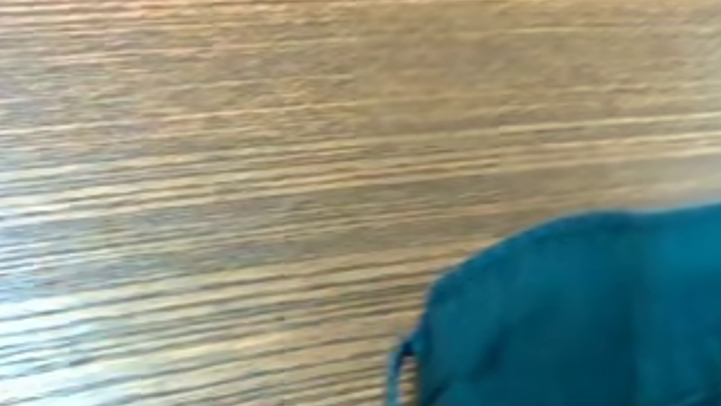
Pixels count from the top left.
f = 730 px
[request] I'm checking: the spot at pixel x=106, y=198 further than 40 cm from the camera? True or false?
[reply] false
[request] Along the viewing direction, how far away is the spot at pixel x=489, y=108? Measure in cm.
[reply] 16.4 cm
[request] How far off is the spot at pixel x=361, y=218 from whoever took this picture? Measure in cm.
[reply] 15.4 cm
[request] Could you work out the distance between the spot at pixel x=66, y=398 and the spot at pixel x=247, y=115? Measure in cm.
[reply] 6.4 cm
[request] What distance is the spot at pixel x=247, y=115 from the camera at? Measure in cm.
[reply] 16.0 cm
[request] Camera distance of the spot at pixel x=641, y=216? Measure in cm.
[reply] 15.5 cm
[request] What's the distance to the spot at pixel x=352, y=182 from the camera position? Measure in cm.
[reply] 15.6 cm
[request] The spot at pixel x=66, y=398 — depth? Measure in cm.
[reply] 14.0 cm
